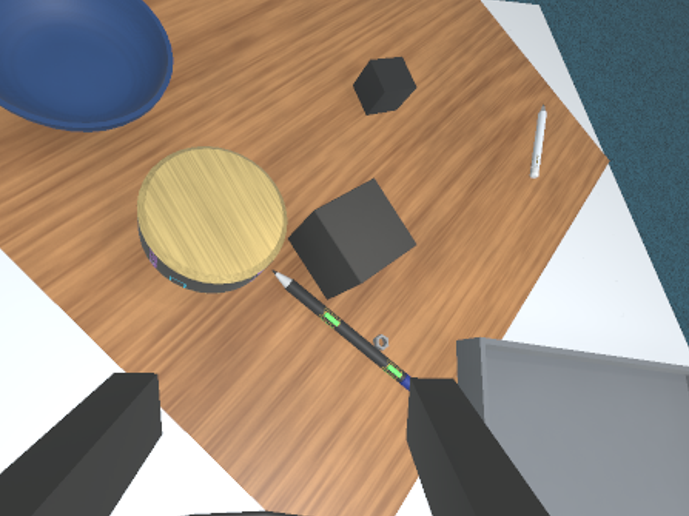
I'm checking: the bowl at x=57, y=43 further than 10 cm from the camera? Write 1 for yes and 0 for no.
Answer:
1
I'm checking: the tray at x=629, y=482 further than 21 cm from the camera? Write 1 for yes and 0 for no.
Answer:
1
I'm checking: the block at x=350, y=239 further than 59 cm from the camera? Write 1 for yes and 0 for no.
Answer:
0
I'm checking: the can at x=210, y=219 further than 9 cm from the camera? Write 1 for yes and 0 for no.
Answer:
1
I'm checking: the spot at x=583, y=322 further than 20 cm from the camera? Write 1 for yes and 0 for no.
Answer:
1
